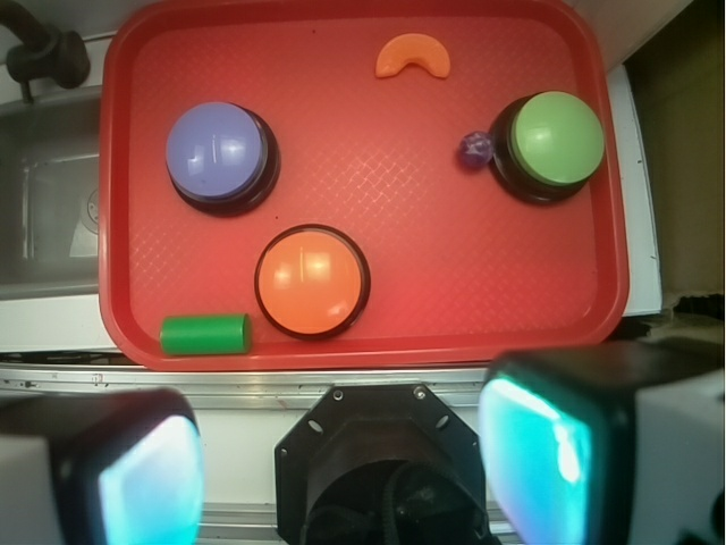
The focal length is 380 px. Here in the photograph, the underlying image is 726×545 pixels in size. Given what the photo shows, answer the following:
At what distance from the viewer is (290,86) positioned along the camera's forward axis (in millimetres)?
299

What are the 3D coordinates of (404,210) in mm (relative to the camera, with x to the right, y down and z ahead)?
(47, -53, 293)

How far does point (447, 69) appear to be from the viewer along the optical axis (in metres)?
0.29

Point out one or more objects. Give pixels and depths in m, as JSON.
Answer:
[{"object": "green button", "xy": [557, 140], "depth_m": 0.259}]

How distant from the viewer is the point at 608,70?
292 millimetres

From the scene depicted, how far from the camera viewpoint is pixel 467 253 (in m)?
0.29

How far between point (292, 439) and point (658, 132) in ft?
1.28

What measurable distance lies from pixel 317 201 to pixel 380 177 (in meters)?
0.05

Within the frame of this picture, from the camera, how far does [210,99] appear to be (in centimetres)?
29.9

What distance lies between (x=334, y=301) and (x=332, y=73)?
0.19 meters

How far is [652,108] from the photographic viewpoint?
296 mm

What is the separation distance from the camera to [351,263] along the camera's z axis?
25.8 centimetres

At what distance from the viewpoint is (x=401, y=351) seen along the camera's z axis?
0.28 m

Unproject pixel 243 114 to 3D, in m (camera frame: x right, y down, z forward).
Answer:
(-0.074, -0.119, 0.268)

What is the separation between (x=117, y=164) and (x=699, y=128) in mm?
457
